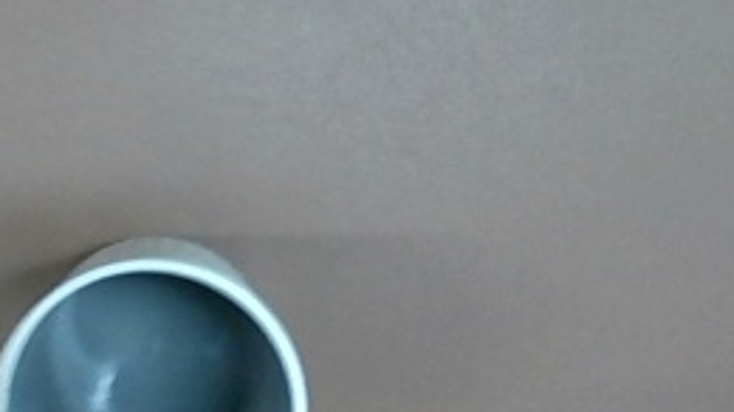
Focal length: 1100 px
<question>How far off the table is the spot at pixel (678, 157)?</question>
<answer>It's 0.0 cm up.</answer>
